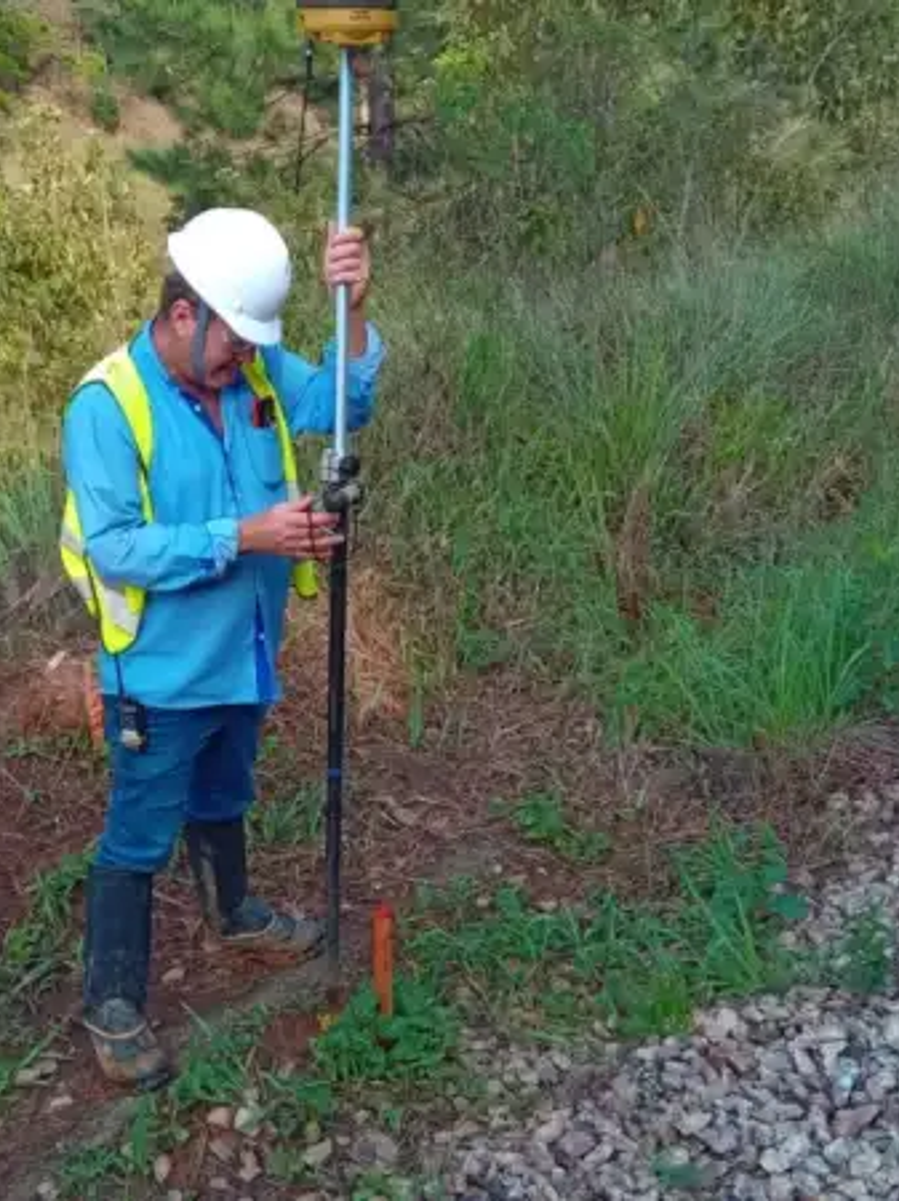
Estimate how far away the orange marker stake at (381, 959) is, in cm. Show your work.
Edges: (382, 901), (382, 1016)
True size ≈ 25.0 cm
Apparent size = 1016 - 901 = 115 px
Focal length ≈ 1680 px
Distance from the camera = focal length * true size / apparent size = 1680 * 25.0 / 115 = 365.2 cm
